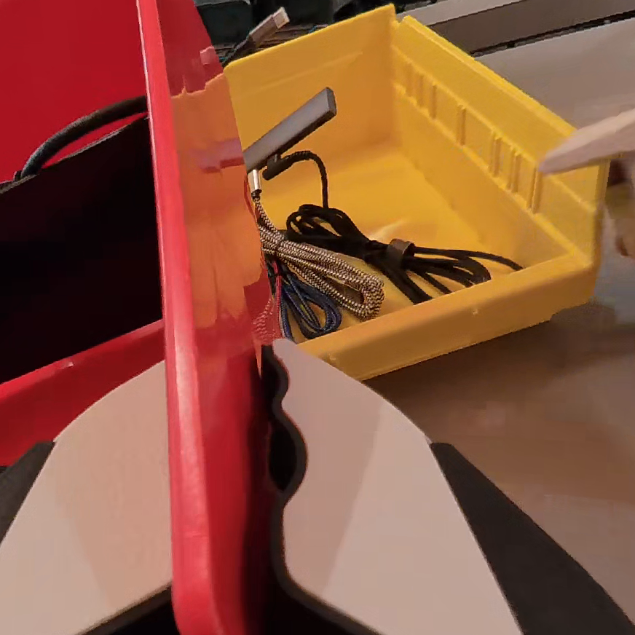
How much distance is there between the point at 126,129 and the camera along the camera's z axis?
169 mm

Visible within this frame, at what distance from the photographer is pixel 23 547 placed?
0.069m

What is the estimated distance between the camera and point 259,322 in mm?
150

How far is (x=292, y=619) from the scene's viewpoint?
0.067 m

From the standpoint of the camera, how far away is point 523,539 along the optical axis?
79mm

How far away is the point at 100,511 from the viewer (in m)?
0.076

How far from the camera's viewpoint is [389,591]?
2.70 inches

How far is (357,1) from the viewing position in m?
2.493
